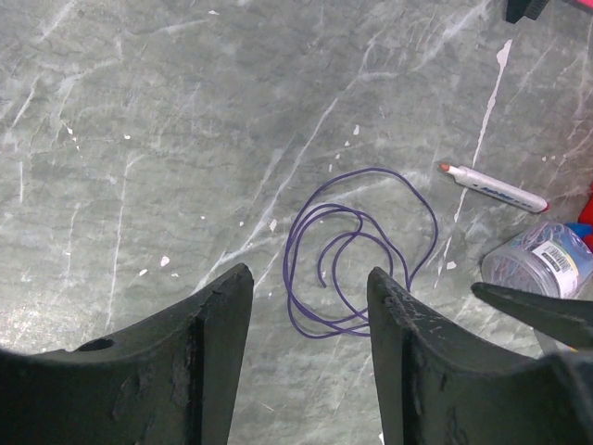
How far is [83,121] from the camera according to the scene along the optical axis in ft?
0.708

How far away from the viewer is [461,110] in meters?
0.285

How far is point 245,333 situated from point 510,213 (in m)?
0.265

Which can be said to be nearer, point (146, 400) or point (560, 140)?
point (146, 400)

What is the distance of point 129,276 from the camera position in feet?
0.764

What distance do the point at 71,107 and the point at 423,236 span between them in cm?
23.4

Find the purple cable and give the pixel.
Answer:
[332,260]

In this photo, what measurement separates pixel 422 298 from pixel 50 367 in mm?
284

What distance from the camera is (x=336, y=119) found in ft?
0.843

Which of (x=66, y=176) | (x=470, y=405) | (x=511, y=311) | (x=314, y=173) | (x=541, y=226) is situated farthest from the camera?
(x=541, y=226)

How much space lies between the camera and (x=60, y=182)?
217 millimetres

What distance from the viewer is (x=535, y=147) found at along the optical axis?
12.24 inches

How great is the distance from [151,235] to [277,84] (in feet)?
0.377

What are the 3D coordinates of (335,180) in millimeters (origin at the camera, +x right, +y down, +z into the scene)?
(26, -28, 262)

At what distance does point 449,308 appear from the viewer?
1.004ft

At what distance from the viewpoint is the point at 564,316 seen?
0.161m

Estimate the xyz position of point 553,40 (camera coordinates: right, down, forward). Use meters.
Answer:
(0.205, -0.145, 0.302)
